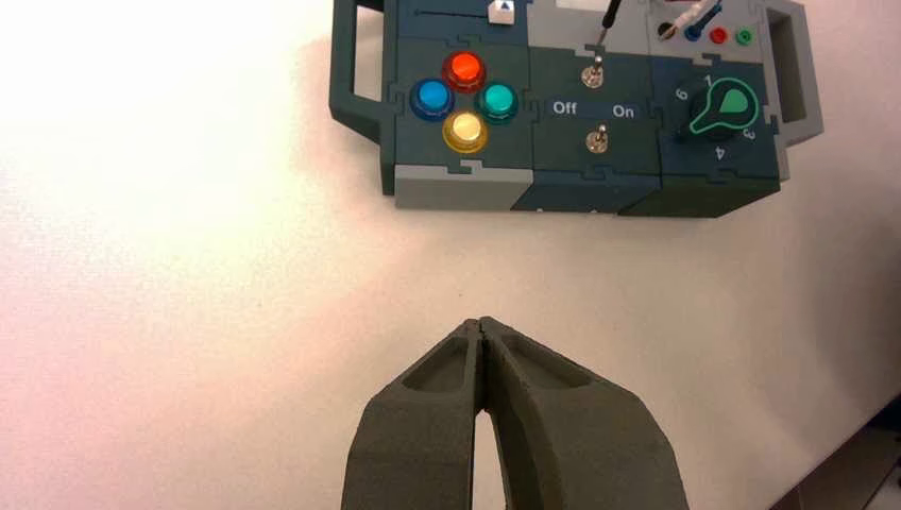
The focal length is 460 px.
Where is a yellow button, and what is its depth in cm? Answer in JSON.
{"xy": [464, 124], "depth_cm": 32.3}
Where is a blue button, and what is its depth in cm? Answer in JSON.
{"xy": [429, 98], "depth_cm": 32.4}
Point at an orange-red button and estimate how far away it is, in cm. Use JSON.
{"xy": [464, 68], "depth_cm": 33.0}
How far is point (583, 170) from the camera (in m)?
0.337
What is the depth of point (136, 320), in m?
0.364
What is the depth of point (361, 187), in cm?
40.4
